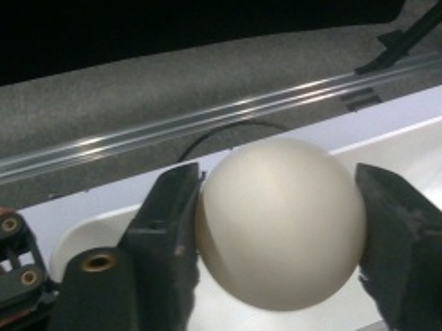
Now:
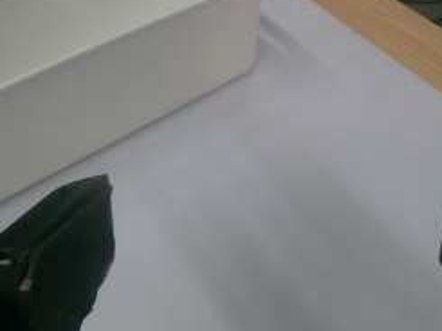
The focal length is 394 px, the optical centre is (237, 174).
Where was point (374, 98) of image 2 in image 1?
out of view
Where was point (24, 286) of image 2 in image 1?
on the gripper
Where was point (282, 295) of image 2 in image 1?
out of view
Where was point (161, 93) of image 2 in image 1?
hidden
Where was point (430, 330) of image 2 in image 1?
out of view
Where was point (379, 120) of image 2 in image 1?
out of view
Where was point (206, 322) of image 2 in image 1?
out of view
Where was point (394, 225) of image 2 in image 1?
out of view
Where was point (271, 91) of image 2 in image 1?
out of view
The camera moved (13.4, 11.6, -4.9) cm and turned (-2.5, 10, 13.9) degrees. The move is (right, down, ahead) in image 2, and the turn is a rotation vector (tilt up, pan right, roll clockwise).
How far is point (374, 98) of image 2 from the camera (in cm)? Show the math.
In image 1: out of view, so can't triangulate
Estimated depth ≈ 33.3 cm
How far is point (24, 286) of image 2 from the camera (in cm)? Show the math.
In image 1: it moves with the camera, so can't triangulate
Estimated depth ≈ 5.8 cm
